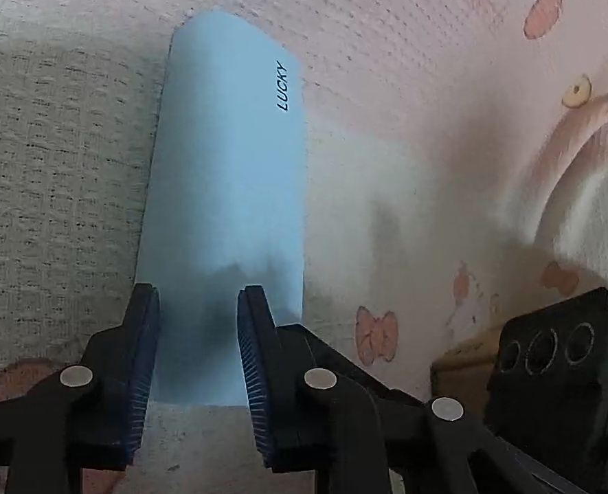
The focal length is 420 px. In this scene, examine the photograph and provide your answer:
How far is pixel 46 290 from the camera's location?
0.105 meters

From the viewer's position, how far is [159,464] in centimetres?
12.8

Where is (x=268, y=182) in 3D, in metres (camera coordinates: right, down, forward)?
(-0.013, -0.023, 0.150)

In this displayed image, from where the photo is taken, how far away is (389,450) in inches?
2.91

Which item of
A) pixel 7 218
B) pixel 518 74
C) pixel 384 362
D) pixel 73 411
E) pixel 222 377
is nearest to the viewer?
pixel 73 411

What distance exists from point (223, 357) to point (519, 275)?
43.8cm

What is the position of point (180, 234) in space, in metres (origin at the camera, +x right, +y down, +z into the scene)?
(-0.038, -0.004, 0.128)

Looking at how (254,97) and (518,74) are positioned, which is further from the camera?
(518,74)

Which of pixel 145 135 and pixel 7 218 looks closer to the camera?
pixel 7 218

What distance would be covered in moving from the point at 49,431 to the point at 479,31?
30.9 centimetres

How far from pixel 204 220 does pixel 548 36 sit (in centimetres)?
34.7

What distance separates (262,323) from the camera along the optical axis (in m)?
0.105

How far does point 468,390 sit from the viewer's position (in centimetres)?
26.7

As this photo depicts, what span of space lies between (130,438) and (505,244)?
1.499 feet

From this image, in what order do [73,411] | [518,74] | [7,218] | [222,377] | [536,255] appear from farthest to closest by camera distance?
[536,255], [518,74], [222,377], [7,218], [73,411]

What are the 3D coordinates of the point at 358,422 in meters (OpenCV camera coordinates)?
(0.011, 0.031, 0.071)

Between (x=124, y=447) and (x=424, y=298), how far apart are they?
259mm

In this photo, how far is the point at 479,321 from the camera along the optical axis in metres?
0.378

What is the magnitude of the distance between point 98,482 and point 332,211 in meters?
0.165

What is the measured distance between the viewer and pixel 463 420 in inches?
2.93

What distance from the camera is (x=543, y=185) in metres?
0.443

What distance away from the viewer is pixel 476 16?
0.233 meters
